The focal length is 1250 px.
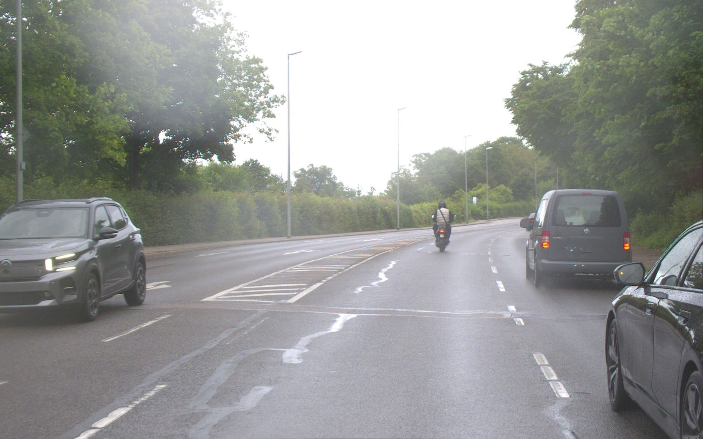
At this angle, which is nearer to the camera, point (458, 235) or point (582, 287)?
point (582, 287)

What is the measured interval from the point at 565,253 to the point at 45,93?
2112cm

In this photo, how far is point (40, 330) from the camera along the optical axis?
1536 cm

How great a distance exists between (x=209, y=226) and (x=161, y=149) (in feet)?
13.4

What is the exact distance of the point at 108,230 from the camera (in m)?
15.9

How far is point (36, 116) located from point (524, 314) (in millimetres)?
22111

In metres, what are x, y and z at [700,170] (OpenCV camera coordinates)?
(10.23, -1.28, 36.50)

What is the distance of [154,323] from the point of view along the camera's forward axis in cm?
1554

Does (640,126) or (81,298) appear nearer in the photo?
(81,298)

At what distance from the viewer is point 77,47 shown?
3664cm

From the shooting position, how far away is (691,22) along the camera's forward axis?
37.7 m

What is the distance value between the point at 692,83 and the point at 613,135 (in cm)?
557

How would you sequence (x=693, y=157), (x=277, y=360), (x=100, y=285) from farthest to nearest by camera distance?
(x=693, y=157) → (x=100, y=285) → (x=277, y=360)

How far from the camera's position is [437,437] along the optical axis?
27.8 ft

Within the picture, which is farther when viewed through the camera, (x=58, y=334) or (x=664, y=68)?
(x=664, y=68)

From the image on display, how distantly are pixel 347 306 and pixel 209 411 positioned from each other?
30.3 ft

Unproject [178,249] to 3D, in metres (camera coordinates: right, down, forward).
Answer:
(-6.20, 1.23, 45.60)

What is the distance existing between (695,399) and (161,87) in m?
42.2

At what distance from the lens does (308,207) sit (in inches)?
3016

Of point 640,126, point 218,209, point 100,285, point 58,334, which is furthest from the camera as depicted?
point 218,209

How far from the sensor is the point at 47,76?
3969 centimetres

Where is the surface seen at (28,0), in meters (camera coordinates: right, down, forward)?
(-9.25, -6.13, 36.12)

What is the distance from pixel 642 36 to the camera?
38427mm
